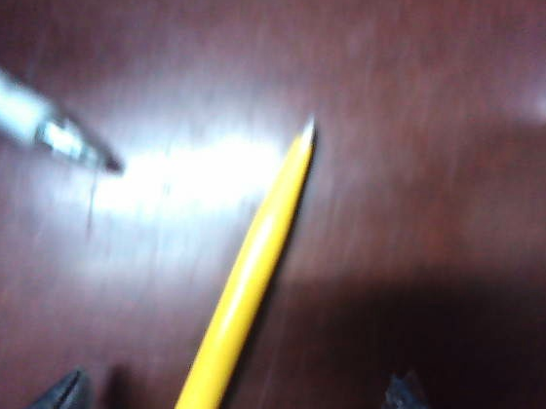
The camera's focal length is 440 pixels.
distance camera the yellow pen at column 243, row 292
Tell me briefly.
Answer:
Maybe 10.2 cm.
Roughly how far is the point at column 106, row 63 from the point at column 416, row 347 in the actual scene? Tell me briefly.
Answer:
Estimated: 10.6 cm.
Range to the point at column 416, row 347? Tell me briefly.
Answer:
Looks like 10.6 cm.
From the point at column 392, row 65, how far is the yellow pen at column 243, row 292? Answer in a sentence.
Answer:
My estimate is 6.7 cm.
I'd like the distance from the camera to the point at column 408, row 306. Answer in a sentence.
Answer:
The camera is 10.7 cm from the point at column 408, row 306.
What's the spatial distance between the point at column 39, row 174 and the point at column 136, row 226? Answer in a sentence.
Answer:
That's roughly 2.9 cm.
